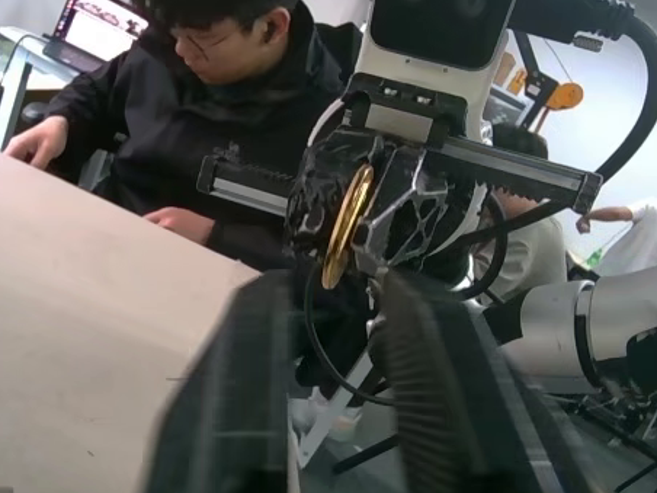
Relative to the camera, the surface at 119,194 sits at a depth of 911 mm.
Of the surface at 316,160 and the surface at 223,109, the shallower in depth is the surface at 316,160.
The real-world distance between the surface at 526,384 and the surface at 119,194 is approximately 920 mm.
Seen from the camera, the surface at 526,384 lies at a depth of 70 mm.
Taking depth into account, the surface at 385,154 and the surface at 573,2 are 98 mm apart.
Between the surface at 374,38 and the surface at 385,154, the lens is nearest to the surface at 385,154.
